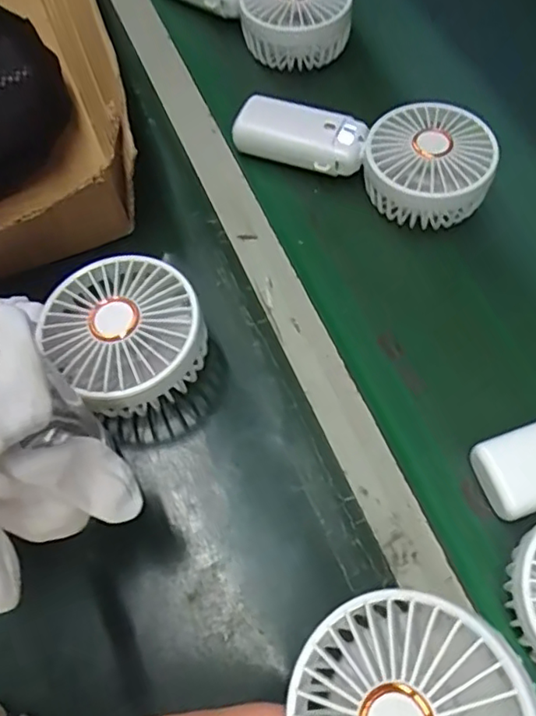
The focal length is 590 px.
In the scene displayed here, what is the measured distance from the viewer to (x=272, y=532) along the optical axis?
31.1 centimetres

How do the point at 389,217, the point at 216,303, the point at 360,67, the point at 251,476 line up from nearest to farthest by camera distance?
the point at 251,476
the point at 216,303
the point at 389,217
the point at 360,67

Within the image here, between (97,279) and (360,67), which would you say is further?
(360,67)

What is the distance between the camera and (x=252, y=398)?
0.346 meters

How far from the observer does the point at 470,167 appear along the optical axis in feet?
1.304

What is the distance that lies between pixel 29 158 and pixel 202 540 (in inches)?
11.19

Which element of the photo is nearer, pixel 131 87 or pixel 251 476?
pixel 251 476

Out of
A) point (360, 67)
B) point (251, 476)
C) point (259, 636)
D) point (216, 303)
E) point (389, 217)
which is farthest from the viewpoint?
point (360, 67)

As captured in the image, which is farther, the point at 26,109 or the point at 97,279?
the point at 26,109

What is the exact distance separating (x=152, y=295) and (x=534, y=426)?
22.8cm

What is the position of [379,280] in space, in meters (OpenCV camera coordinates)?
(0.078, -0.054, 0.411)

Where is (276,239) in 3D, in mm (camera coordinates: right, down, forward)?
(6, -82, 416)

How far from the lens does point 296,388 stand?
1.140 ft

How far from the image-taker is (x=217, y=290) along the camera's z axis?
0.382 m

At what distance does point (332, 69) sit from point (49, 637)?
18.21 inches

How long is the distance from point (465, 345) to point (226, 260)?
169 mm

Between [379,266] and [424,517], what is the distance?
7.09 inches

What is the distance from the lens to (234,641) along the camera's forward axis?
0.289 metres

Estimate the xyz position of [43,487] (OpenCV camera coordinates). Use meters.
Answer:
(-0.083, 0.048, 0.221)

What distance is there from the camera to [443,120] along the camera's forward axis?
413mm

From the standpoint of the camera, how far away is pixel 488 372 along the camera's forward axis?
1.264 ft

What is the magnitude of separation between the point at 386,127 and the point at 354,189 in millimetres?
46

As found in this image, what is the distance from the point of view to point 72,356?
31.5 cm
